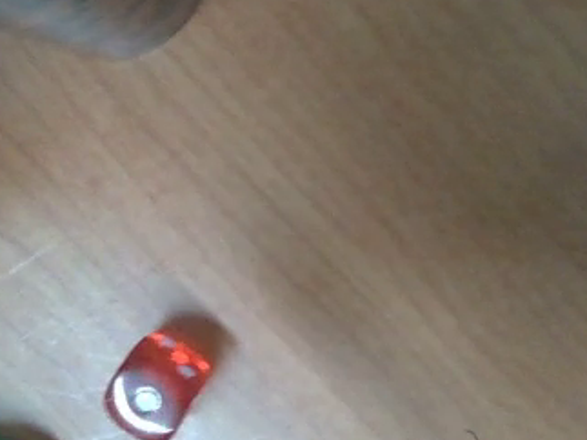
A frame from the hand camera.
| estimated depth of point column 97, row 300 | 14.8 cm. |
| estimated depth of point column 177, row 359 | 13.7 cm. |
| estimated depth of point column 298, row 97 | 13.8 cm. |
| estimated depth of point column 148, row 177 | 14.3 cm. |
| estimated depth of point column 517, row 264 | 13.6 cm. |
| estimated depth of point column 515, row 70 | 13.2 cm. |
